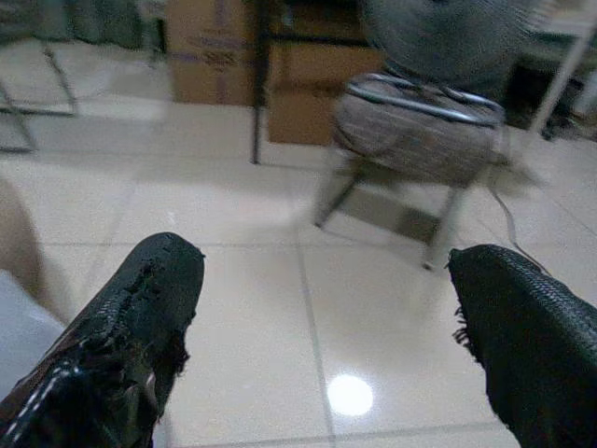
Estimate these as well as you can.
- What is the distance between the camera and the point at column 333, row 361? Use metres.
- About 0.836m from the camera.
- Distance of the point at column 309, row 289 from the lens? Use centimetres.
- 99.1cm from the camera.
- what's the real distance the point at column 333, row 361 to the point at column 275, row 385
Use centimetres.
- Best guess: 13.9cm.
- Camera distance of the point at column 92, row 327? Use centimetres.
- Close to 6.1cm.
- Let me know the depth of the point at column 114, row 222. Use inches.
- About 44.5in.
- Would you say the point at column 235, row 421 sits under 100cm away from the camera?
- yep
